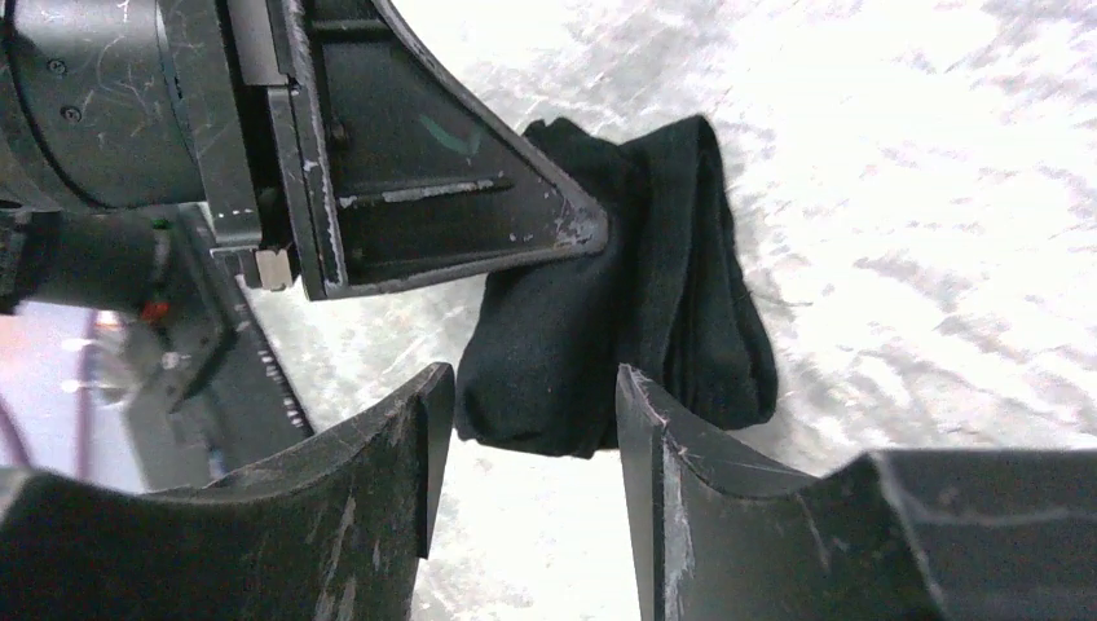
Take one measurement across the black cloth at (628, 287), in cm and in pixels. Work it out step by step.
Physical size ≈ 8.1 cm
Endpoints: (485, 290), (744, 285)
Size in the image = √((744 - 485)² + (290 - 285)²) = 259 px
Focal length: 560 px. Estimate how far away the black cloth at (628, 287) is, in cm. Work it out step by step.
Distance from the camera = focal length · physical size / size in the image = 560 · 8.1 / 259 = 17.5 cm
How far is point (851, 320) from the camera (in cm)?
16.3
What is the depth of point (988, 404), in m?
0.144
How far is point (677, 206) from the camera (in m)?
0.177
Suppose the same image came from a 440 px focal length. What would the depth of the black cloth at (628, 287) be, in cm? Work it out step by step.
Distance from the camera = focal length · physical size / size in the image = 440 · 8.1 / 259 = 13.8 cm
